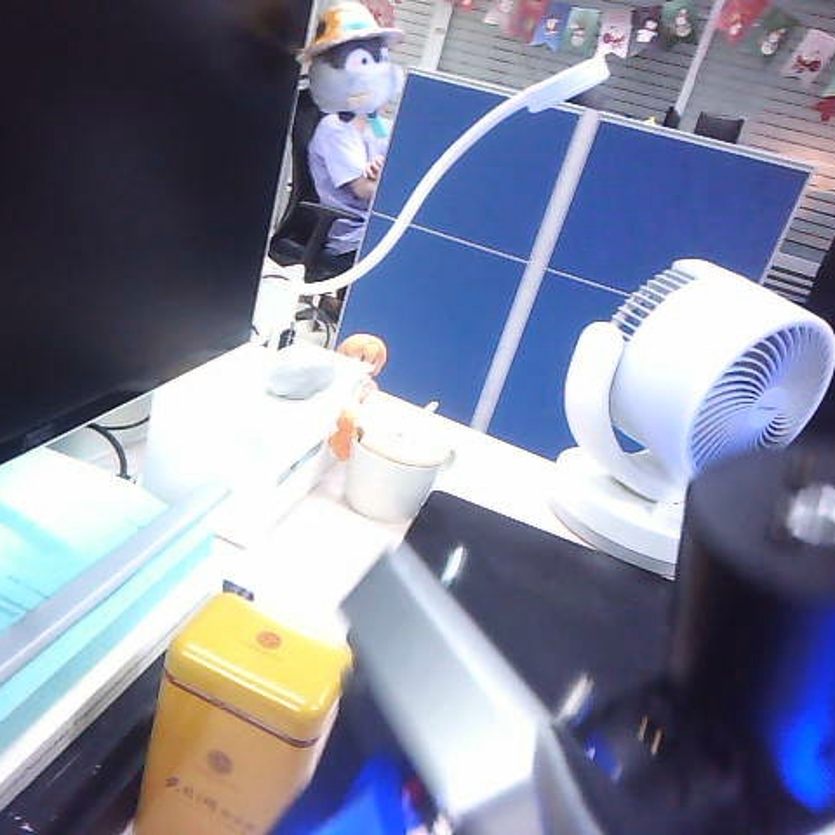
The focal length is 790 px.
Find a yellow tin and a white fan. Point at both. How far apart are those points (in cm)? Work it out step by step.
Yellow tin: at (249, 691), depth: about 37.2 cm
White fan: at (710, 369), depth: about 73.3 cm
Difference across the image: about 43.7 cm
Depth difference = 73.3 - 37.2 = 36.1 cm
Distance = sqrt(difference across the image^2 + depth difference^2) = sqrt(43.7^2 + 36.1^2) = 56.7 cm
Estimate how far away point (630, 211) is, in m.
2.38
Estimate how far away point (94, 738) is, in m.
0.43
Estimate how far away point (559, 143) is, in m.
2.42
